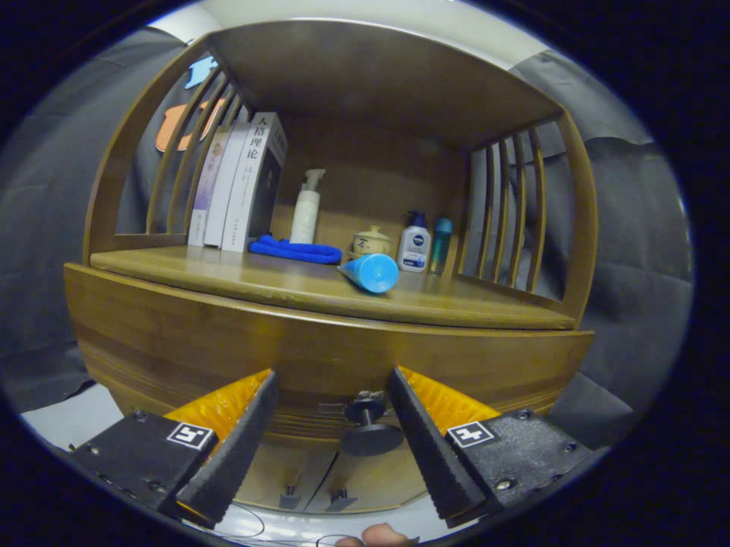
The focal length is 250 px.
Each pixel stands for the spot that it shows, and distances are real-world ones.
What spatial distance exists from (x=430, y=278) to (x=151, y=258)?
401 millimetres

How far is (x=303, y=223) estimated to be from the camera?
1.419 ft

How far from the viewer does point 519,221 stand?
345 millimetres

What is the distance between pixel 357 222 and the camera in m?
0.502

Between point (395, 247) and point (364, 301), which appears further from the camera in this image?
point (395, 247)

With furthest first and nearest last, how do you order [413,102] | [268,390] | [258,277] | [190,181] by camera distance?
[413,102] > [190,181] > [258,277] > [268,390]

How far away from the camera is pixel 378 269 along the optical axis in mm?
173

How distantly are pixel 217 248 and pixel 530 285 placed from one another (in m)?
0.478

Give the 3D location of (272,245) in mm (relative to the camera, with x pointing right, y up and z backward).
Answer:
(-137, 48, -346)

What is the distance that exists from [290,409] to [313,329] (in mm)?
76

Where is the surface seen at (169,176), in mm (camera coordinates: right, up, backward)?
(-260, 157, -227)

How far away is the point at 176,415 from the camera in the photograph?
0.203 ft

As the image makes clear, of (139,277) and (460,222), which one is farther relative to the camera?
(460,222)

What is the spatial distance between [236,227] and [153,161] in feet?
2.658

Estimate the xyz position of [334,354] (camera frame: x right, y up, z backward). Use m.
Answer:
(-0.017, -0.056, -0.139)

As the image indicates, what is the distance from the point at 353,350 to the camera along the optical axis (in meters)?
0.141

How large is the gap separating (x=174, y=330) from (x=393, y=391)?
14.8 cm

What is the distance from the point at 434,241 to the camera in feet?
1.754

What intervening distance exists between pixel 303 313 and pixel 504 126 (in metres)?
0.548

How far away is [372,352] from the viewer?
0.143 metres

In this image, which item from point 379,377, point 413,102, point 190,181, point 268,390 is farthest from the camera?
point 413,102

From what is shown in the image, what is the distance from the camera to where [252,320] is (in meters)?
0.128

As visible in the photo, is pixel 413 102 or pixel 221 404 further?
pixel 413 102
